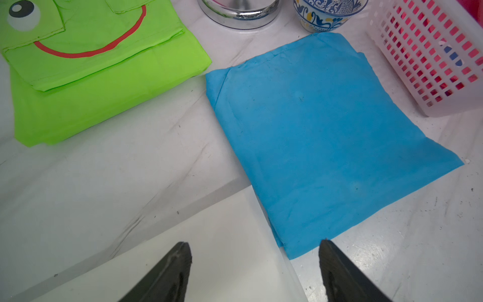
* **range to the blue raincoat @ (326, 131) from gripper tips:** 17 cm.
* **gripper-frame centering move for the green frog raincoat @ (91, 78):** 18 cm left, then 7 cm up.
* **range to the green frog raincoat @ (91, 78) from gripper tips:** 25 cm.
